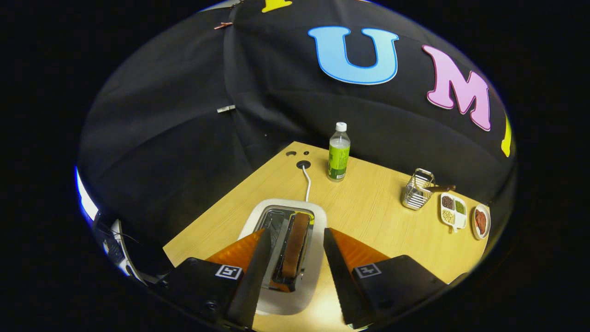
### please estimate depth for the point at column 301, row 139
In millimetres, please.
I'd say 767 millimeters.

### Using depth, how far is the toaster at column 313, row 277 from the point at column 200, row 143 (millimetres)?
Just about 833 millimeters.

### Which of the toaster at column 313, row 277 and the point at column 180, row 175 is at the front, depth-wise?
The toaster at column 313, row 277 is closer.

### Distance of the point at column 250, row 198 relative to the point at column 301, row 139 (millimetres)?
The distance is about 454 millimeters.

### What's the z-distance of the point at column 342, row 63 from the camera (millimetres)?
The point at column 342, row 63 sits about 398 millimeters away.

